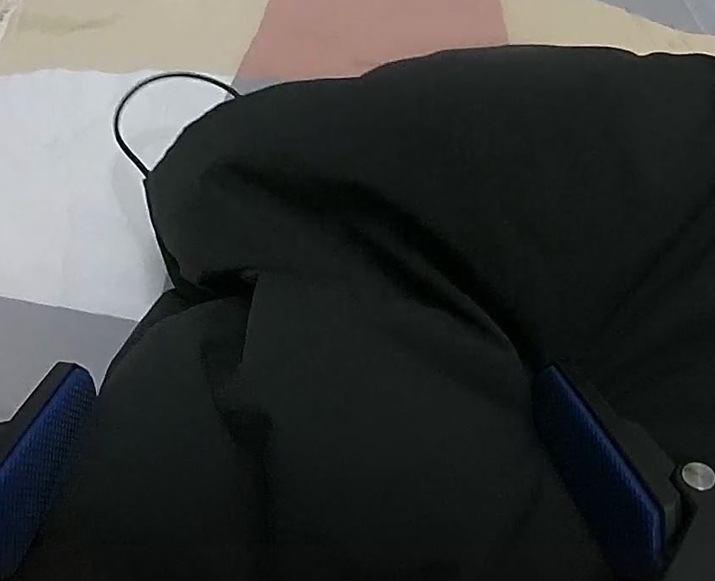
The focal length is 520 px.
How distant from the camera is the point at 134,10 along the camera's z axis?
0.320 m

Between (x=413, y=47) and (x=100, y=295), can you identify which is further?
(x=413, y=47)

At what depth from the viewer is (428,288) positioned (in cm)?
11.9

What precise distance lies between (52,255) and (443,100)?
0.629ft

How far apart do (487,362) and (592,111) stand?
0.245 feet

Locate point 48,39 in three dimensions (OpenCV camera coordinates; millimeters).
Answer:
(-220, -174, 296)

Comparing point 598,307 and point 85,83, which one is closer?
point 598,307

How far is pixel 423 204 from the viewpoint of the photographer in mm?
120

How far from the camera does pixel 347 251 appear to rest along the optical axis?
0.121m

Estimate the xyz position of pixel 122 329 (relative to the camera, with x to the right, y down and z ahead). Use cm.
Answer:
(-9.8, 1.8, 20.6)

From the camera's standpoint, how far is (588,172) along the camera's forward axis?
126mm

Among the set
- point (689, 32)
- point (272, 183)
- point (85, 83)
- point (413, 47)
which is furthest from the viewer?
point (689, 32)

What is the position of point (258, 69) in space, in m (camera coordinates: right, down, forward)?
(-0.060, -0.135, 0.298)

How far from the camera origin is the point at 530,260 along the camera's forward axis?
124 mm

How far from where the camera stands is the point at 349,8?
1.130 feet

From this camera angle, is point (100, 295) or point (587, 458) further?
point (100, 295)

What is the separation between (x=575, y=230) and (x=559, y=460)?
57mm

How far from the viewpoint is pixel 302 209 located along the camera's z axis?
0.399 ft

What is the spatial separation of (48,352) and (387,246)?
0.525 feet

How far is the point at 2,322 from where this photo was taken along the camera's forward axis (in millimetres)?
196

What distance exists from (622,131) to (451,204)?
0.057 metres

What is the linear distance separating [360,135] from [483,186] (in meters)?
0.032

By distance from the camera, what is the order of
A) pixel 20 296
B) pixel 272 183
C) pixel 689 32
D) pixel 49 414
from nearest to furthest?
pixel 49 414
pixel 272 183
pixel 20 296
pixel 689 32
